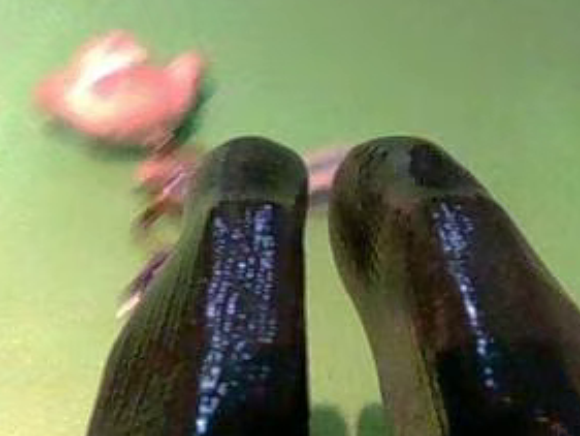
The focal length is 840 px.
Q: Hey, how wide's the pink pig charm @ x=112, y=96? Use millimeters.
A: Just about 42 mm.
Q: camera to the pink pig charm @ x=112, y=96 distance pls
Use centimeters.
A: The depth is 25 cm.
